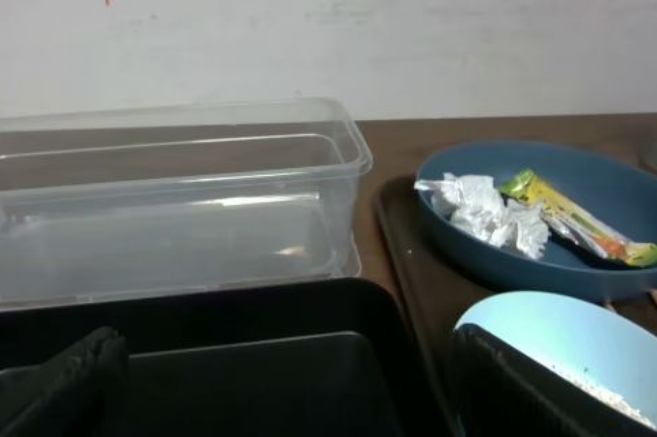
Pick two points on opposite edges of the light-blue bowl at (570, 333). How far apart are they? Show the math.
Actual size ≈ 4.1 cm
Edges: (587, 378), (619, 316)
Apparent size = sqrt((619 - 587)^2 + (378 - 316)^2) = 70 px
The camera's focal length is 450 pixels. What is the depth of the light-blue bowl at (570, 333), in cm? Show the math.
Depth = focal length * actual size / apparent size = 450 * 4.1 / 70 = 26.4 cm
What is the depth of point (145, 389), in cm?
26.6
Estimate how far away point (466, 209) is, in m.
0.331
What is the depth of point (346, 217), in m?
0.316
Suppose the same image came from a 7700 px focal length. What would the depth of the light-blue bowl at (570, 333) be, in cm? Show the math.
Depth = focal length * actual size / apparent size = 7700 * 4.1 / 70 = 451.0 cm
